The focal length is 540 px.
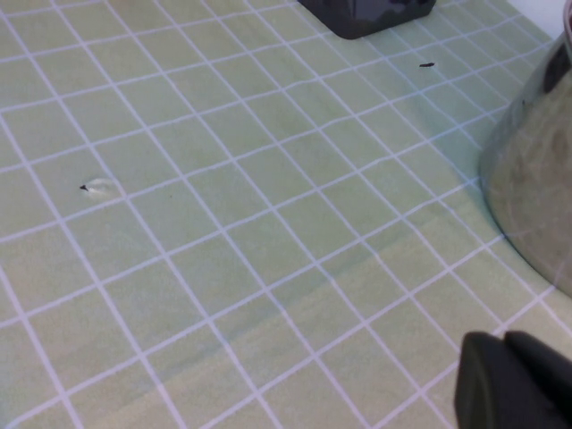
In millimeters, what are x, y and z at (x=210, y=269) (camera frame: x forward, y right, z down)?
(313, -43, 25)

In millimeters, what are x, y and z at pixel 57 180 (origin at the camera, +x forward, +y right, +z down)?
(322, -134, -27)

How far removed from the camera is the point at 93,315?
0.28 m

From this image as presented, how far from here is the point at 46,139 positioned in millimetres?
336

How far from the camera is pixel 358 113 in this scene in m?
0.42

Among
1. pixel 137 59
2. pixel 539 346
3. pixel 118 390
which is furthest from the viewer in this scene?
pixel 137 59

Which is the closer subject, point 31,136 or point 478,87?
point 31,136

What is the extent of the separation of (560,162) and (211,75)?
24.5 centimetres

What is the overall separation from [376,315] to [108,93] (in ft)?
0.76

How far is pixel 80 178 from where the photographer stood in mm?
327

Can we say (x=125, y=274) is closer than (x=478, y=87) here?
Yes

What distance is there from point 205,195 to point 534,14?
1.493 feet

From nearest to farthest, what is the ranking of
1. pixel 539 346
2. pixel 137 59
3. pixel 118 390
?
pixel 539 346
pixel 118 390
pixel 137 59

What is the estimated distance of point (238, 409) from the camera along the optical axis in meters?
0.27

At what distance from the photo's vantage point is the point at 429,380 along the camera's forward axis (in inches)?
12.12

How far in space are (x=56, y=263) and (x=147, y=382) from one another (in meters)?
0.08

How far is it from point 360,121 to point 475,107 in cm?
11.7

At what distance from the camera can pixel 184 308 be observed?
0.969 feet

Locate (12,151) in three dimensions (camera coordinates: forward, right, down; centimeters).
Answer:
(32.5, -16.1, -4.4)

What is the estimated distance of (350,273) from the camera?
336 millimetres

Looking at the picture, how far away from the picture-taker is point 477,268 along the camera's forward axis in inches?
14.36

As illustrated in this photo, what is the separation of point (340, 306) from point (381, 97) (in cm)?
20.0

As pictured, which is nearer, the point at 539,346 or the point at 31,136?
the point at 539,346
